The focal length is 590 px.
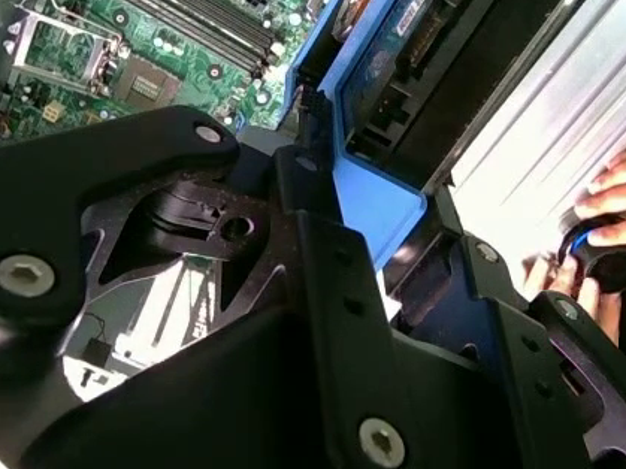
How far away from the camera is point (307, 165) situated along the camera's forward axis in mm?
117

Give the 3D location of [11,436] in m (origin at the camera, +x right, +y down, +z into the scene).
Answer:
(-0.031, 0.021, 0.063)

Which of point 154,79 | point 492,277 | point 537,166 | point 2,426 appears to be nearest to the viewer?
point 2,426

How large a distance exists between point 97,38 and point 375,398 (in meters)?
0.406

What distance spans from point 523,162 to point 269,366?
44.3cm

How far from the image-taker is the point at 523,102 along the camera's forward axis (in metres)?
0.448

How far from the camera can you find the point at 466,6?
11.9 cm

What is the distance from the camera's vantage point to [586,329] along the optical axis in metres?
0.117

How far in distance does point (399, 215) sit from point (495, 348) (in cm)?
5.0

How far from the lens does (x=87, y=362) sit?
375 millimetres

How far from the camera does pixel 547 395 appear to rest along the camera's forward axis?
0.088m

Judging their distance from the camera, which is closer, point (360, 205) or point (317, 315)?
point (317, 315)

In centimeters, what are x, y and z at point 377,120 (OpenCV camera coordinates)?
(1.5, -2.7, 13.5)

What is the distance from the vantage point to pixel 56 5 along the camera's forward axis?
0.402 metres

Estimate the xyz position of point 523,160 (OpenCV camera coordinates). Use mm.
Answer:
(172, -61, 475)

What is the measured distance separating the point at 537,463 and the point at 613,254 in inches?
17.31

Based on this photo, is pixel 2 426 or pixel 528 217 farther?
pixel 528 217

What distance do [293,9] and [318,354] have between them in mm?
368

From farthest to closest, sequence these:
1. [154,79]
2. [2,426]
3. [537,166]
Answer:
1. [537,166]
2. [154,79]
3. [2,426]

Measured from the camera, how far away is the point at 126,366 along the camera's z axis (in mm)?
404

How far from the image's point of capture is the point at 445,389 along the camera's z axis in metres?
0.087

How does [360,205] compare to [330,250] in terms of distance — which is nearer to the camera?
[330,250]
